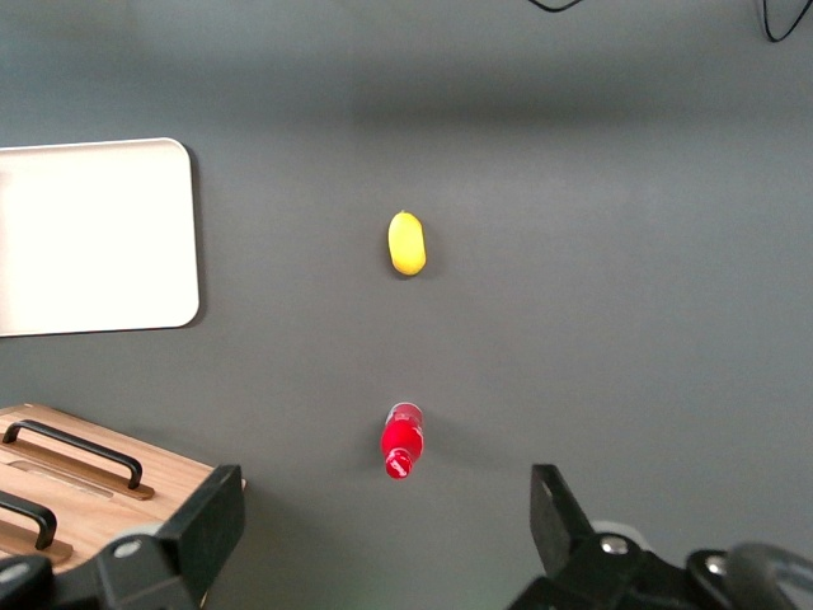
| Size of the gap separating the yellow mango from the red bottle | 0.175 metres |
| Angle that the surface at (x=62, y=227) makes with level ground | 1 deg |
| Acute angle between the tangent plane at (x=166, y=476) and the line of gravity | 1 deg |
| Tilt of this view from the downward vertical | 1 deg |
